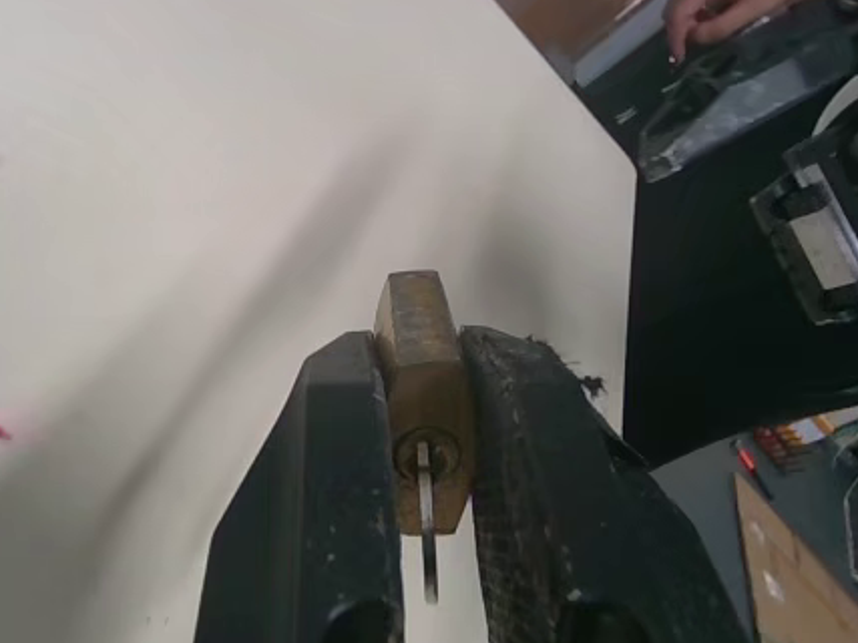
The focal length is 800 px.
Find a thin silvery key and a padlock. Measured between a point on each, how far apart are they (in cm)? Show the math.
Thin silvery key: at (426, 537), depth ≈ 8.8 cm
Padlock: at (422, 382), depth ≈ 9.0 cm
Gap in the image plane ≈ 1.7 cm
Depth gap = 9.0 − 8.8 = 0.2 cm
Distance = √(gap in the image plane² + depth gap²) = √(1.7² + 0.2²) = 1.7 cm
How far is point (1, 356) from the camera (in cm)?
15.3
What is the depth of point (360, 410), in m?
0.08
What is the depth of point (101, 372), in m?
0.17
